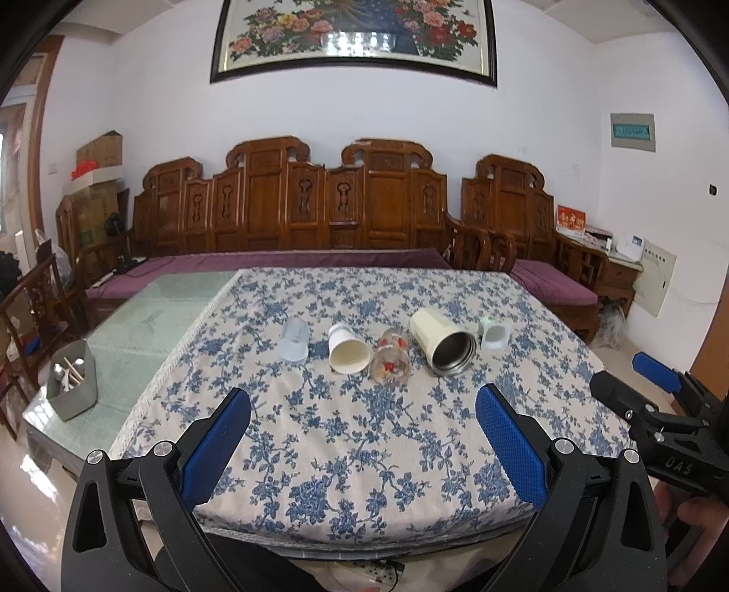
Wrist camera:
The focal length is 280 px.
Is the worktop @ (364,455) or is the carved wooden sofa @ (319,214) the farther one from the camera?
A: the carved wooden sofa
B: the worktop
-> A
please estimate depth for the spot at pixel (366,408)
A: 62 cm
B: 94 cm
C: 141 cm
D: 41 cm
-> D
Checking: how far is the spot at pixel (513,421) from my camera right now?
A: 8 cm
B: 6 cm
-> A
